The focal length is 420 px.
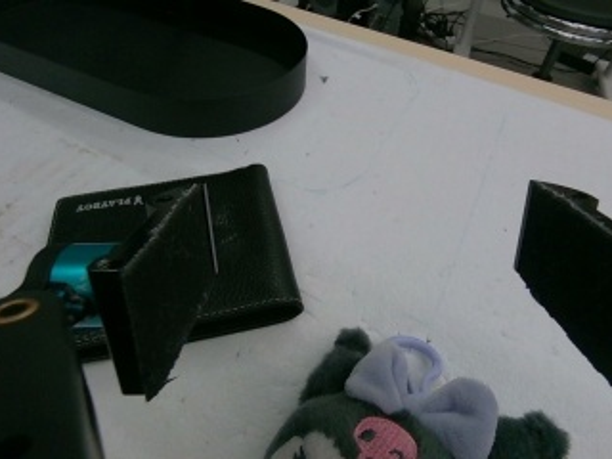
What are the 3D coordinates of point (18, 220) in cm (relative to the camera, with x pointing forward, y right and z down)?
(23.1, -15.3, -0.5)

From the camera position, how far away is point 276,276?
19.1cm

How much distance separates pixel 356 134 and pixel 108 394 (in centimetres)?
21.4

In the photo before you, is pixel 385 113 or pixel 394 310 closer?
pixel 394 310

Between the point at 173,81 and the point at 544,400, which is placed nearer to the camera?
the point at 544,400

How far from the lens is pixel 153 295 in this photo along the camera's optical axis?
79 mm

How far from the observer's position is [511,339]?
0.189m

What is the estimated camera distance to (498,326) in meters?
0.194

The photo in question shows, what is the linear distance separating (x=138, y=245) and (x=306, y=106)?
25.7cm

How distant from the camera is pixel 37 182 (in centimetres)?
25.1

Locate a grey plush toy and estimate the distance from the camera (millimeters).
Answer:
(415,410), 151 millimeters

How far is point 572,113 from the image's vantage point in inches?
12.60

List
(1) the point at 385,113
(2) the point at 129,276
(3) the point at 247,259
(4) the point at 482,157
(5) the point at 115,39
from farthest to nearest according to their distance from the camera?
(5) the point at 115,39 > (1) the point at 385,113 > (4) the point at 482,157 > (3) the point at 247,259 > (2) the point at 129,276

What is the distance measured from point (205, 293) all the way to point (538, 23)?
0.981 metres

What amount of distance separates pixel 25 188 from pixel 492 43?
2038mm

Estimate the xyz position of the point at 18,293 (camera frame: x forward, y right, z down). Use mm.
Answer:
(72, -48, 11)

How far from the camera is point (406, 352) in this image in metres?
0.184

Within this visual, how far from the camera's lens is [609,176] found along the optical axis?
27.0 centimetres

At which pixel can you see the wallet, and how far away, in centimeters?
[243, 249], 20.1 centimeters
